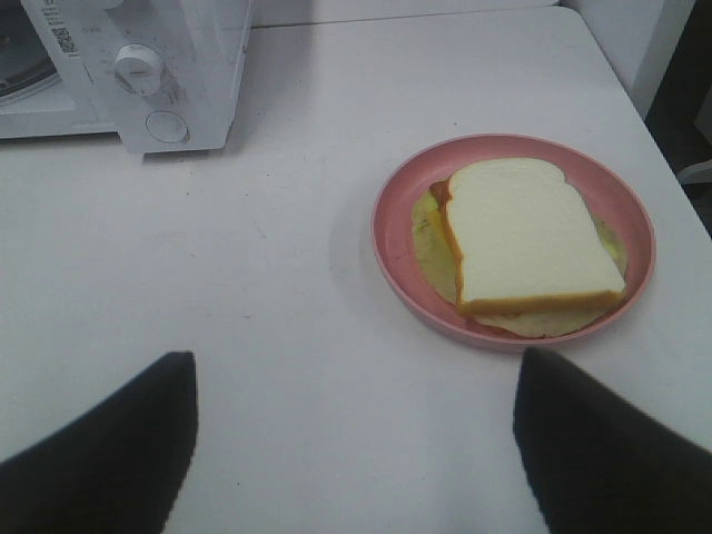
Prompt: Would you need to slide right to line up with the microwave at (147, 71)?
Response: no

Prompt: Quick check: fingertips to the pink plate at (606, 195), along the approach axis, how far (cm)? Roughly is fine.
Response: 33 centimetres

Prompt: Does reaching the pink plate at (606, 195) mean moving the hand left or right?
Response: right

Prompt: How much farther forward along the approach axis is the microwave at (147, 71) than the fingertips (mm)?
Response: 361 millimetres

